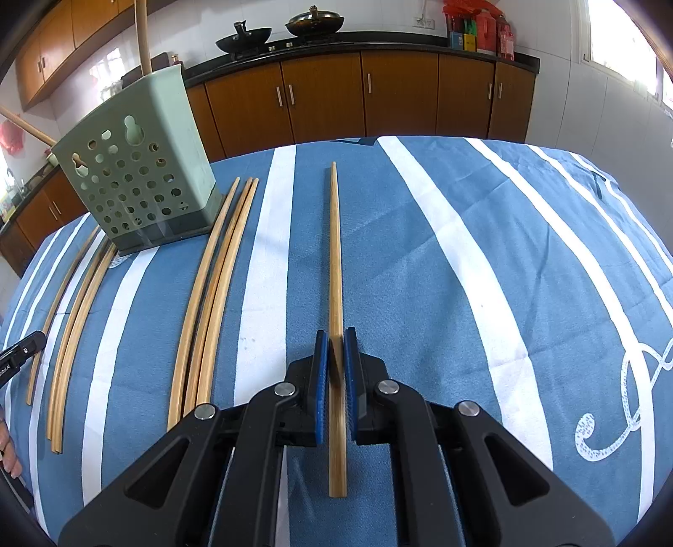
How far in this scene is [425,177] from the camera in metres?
0.23

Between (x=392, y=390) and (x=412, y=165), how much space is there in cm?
24.0

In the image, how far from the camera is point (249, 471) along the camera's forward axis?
0.04 metres

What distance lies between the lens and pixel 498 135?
4.199 ft

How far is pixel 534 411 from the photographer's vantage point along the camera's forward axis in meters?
0.09

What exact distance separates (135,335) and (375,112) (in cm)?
139.8

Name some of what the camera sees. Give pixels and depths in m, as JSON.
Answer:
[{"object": "green perforated utensil holder", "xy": [134, 168], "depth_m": 0.145}]

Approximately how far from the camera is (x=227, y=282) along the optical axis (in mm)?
162

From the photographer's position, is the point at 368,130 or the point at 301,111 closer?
the point at 301,111

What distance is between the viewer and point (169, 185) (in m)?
0.17

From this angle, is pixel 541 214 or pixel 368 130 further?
pixel 368 130

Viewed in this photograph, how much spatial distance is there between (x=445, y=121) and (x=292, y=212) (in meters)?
1.46

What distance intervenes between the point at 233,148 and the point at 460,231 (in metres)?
1.36

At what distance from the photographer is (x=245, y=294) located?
0.16m

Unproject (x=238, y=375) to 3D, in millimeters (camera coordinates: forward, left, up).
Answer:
(124, 52, -54)

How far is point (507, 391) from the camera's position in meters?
0.10

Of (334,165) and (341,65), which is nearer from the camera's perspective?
(334,165)

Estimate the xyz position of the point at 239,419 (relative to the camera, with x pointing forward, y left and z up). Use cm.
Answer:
(6.7, 3.0, -4.5)
